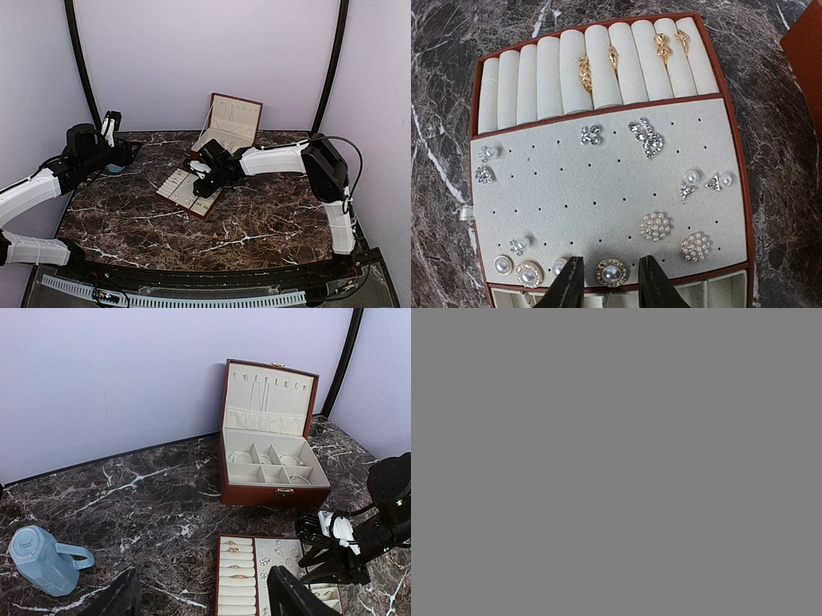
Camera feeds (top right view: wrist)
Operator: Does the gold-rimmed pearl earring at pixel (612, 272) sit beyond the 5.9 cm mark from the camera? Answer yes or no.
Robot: Yes.
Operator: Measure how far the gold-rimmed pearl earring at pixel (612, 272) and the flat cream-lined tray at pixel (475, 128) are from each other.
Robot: About 11.6 cm apart.
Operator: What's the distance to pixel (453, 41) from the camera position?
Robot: 16.9 cm or so.
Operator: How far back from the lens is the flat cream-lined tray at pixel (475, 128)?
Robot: Approximately 12.1 cm.
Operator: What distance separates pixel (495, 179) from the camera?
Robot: About 11.0 cm.
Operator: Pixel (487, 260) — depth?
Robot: That's 10.4 cm.
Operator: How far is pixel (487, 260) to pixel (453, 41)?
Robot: Somewhere around 21.3 cm.
